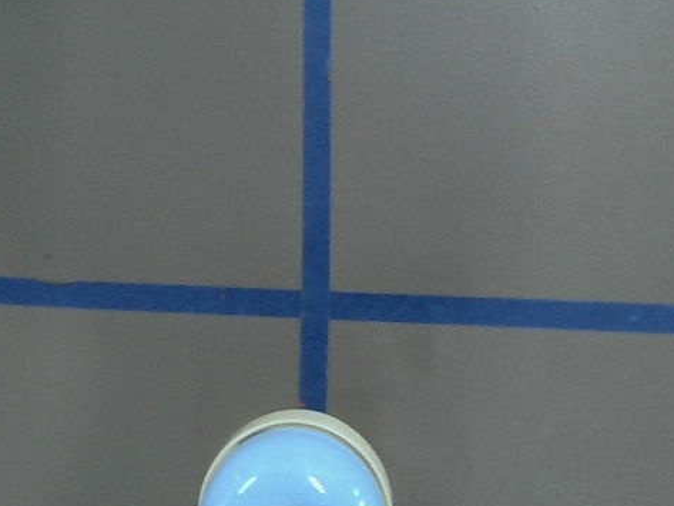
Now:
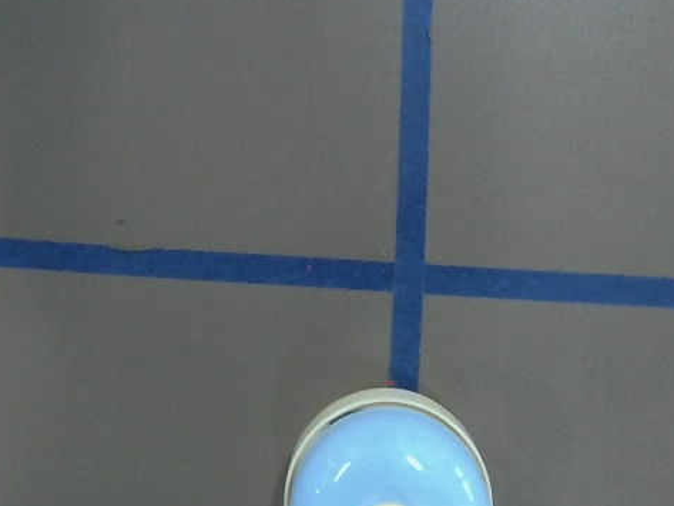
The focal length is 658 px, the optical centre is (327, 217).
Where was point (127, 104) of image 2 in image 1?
[53, 149]
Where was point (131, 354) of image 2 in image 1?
[59, 381]
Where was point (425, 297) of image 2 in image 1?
[331, 322]
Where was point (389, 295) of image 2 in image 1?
[297, 321]
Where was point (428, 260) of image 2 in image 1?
[332, 287]
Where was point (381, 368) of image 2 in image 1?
[290, 390]
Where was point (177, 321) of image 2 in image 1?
[101, 349]
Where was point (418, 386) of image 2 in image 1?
[326, 407]
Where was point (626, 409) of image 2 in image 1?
[522, 425]
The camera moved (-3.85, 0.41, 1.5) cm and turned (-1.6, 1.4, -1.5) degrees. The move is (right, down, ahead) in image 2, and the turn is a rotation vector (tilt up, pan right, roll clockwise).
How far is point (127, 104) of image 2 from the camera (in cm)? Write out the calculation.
In image 1: (53, 149)
Lens distortion: small
With the camera's turn undone = (53, 149) rotated by (1.6, -1.4, 1.5) degrees = (35, 122)
Parallax in x = 35 − 127 = -92 px
Pixels from centre = 35 − 327 = -292 px
Depth = (focal length × move right − pixels from centre × move ahead) / parallax = (658 × (-3.85) − (-292) × 1.5) / (-92) = (-2533.3 − (-438)) / (-92) = -2095.3 / (-92) = 22.8 cm
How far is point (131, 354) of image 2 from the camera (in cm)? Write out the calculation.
In image 1: (59, 381)
Lens distortion: small
With the camera's turn undone = (59, 381) rotated by (1.6, -1.4, 1.5) degrees = (38, 356)
Parallax in x = 38 − 131 = -93 px
Pixels from centre = 38 − 327 = -289 px
Depth = (focal length × move right − pixels from centre × move ahead) / parallax = (658 × (-3.85) − (-289) × 1.5) / (-93) = (-2533.3 − (-433.5)) / (-93) = -2099.8 / (-93) = 22.6 cm
